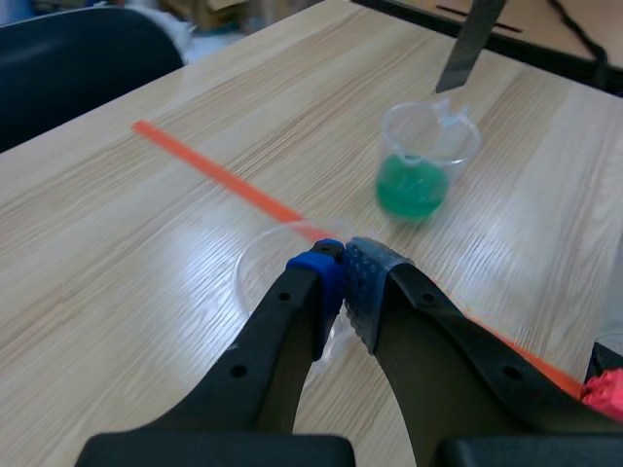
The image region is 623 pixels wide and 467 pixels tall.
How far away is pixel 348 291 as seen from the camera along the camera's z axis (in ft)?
0.355

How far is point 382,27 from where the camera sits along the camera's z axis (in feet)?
2.274

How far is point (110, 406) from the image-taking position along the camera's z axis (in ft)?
0.891

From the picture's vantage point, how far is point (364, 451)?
0.265 m

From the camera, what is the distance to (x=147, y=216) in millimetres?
383

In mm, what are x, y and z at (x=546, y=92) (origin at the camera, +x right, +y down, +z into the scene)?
(362, -232, 592)

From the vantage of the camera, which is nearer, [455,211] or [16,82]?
[455,211]

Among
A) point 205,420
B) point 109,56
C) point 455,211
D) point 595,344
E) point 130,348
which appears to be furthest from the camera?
point 109,56

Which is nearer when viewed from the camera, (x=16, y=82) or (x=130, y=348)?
(x=130, y=348)

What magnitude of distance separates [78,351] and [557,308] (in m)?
0.411

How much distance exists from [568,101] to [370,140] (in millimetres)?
344

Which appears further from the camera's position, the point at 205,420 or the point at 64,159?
the point at 64,159

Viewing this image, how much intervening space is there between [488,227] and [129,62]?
1.689 ft

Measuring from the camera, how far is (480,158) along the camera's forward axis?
0.477 meters

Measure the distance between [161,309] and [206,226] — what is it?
0.097m

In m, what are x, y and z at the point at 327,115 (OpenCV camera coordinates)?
(0.017, -0.169, 0.512)

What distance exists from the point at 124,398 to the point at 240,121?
0.348 metres

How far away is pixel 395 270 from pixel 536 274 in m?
0.348

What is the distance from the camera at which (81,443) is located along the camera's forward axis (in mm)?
256

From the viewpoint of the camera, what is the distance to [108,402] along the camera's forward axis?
273 mm

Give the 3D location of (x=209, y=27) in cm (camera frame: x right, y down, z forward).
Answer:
(-59.5, -121.2, 214.9)

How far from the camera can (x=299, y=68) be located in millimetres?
586

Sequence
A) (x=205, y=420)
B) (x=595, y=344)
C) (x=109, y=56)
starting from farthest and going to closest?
(x=109, y=56) → (x=595, y=344) → (x=205, y=420)
